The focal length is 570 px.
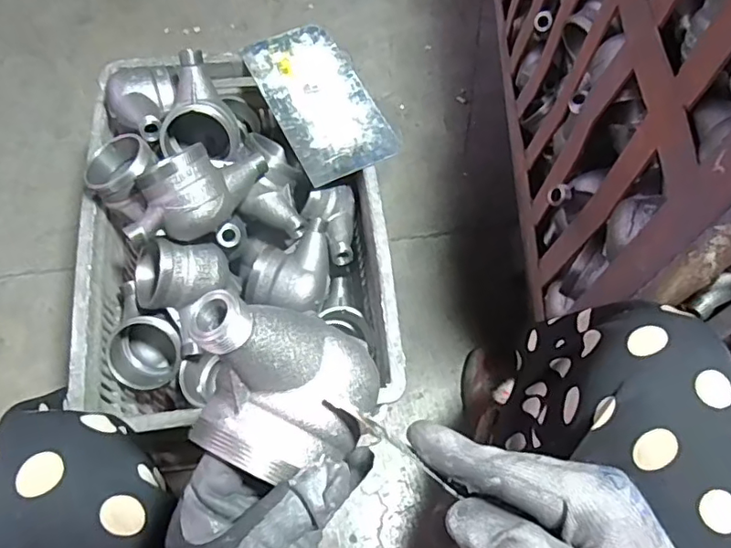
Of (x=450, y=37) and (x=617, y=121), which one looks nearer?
(x=617, y=121)

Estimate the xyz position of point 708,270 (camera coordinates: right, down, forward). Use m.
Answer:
(0.290, -0.003, 0.479)

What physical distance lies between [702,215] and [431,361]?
0.54 metres

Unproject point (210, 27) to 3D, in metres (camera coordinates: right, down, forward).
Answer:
(-0.352, -0.560, 1.290)

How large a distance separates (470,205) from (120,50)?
0.85m

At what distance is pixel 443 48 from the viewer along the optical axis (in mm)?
1255

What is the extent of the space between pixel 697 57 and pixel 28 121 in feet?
3.90

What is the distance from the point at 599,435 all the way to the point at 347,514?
1.659 ft

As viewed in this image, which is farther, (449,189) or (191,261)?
(449,189)

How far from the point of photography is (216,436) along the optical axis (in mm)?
274

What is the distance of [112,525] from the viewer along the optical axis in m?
0.36

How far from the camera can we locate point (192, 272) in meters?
0.63

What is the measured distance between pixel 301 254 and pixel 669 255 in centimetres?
40.2

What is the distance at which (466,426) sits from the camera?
0.88m

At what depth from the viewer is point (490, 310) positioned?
0.93m

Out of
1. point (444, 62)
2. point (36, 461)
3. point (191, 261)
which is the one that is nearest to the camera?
point (36, 461)

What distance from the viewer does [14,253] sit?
1052 mm

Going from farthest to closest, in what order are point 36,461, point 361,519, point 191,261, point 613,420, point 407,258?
point 407,258
point 361,519
point 191,261
point 613,420
point 36,461

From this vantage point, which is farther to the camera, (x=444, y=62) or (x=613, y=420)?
(x=444, y=62)

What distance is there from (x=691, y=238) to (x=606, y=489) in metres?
0.28

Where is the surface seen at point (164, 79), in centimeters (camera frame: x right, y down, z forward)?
(-25.6, -24.6, 72.0)

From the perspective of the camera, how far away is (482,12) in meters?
1.34

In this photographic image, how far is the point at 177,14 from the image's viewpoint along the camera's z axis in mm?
1311
